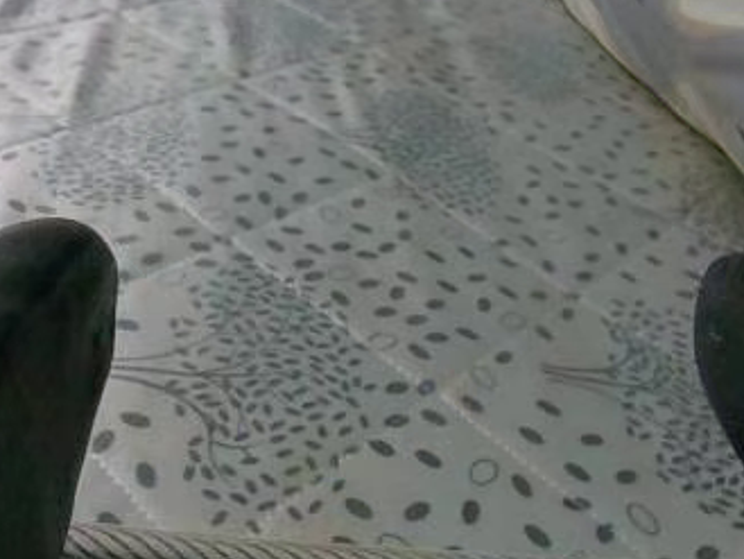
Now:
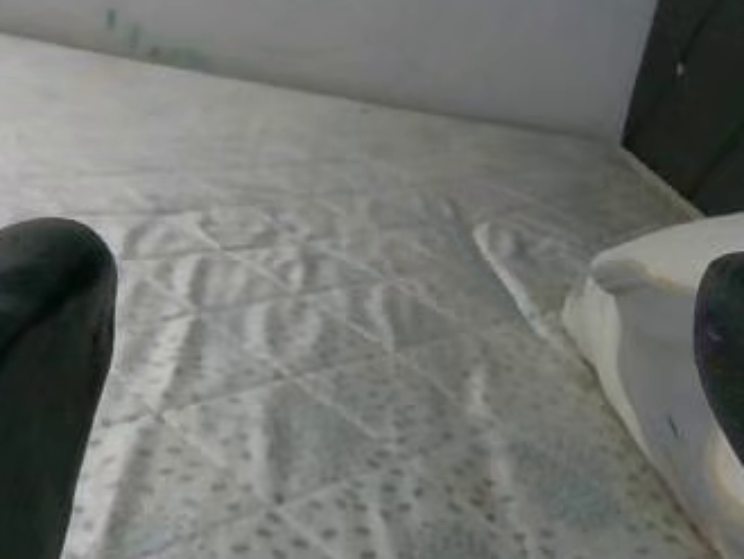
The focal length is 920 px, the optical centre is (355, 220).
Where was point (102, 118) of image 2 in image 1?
out of view
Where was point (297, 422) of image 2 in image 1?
[258, 18]
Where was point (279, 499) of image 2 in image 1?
[244, 74]
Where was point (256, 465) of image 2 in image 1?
[219, 49]
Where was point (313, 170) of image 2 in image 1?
out of view
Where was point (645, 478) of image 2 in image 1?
[603, 65]
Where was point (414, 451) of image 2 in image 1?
[376, 41]
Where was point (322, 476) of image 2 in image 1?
[285, 58]
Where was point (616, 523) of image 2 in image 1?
[573, 96]
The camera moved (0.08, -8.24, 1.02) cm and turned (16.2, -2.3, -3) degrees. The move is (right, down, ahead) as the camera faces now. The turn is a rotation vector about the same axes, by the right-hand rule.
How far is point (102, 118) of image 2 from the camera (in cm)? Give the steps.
Match in image 1: out of view, so can't triangulate
Estimated depth: about 104.6 cm
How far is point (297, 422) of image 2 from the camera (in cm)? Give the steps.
Match in image 1: (258, 18)
Lens distortion: small
Corrected for the turn = (258, 18) rotated by (-16.2, 2.3, 3) degrees = (301, 278)
Disparity in y = 278 - 422 = -144 px
Pixels from centre = 278 - 220 = 58 px
Depth = (focal length * move down - pixels from centre * move ahead) / disparity = (920 * (-8.24) - 58 * 1.02) / (-144) = (-7580.8 - 59.16) / (-144) = -7639.96 / (-144) = 53.1 cm
